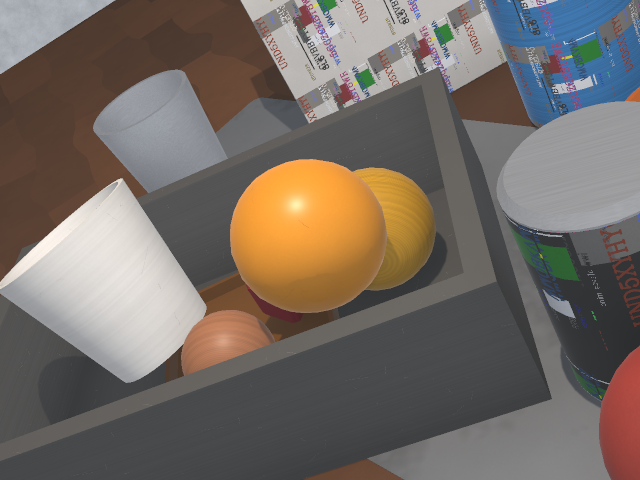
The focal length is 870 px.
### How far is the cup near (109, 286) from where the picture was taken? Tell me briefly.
The z-distance from the camera to the cup near (109, 286) is 43.1 centimeters.

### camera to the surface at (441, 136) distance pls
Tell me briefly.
The surface at (441, 136) is at a depth of 45.0 centimeters.

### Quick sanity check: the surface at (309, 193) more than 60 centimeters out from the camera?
No

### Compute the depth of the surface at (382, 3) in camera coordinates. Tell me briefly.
The distance from the camera to the surface at (382, 3) is 59.2 centimeters.

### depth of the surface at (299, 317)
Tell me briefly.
The estimated depth of the surface at (299, 317) from the camera is 49.5 centimeters.

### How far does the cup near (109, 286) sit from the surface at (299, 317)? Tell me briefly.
The surface at (299, 317) and the cup near (109, 286) sit about 11.4 centimeters from each other.

